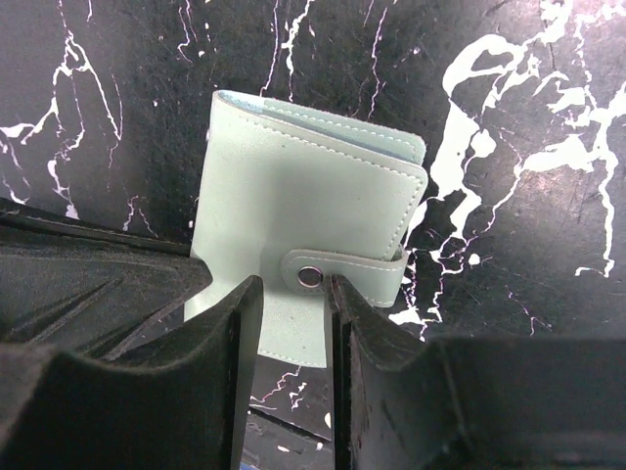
**Question:** Which lies at the greater depth: pixel (51,45) or pixel (108,186)? Reply in plain English.
**Answer:** Pixel (108,186) lies farther out.

**Question:** Which lies at the greater depth: pixel (273,287) or pixel (26,343)? Reply in plain English.
**Answer:** Pixel (273,287) lies farther out.

**Question:** Depth estimate for pixel (586,231), please. Reply in plain English.
**Answer:** Roughly 0.13 m.

**Question:** What's the camera's distance to pixel (211,162)? Reply in plain English.
**Answer:** Around 0.13 m.

